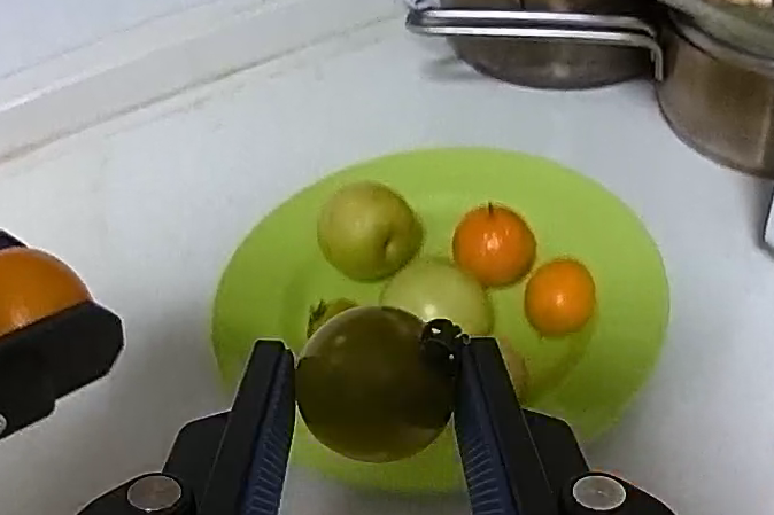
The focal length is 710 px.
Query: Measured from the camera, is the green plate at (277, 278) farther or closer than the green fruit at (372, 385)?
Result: farther
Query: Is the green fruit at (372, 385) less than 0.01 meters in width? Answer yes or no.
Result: no
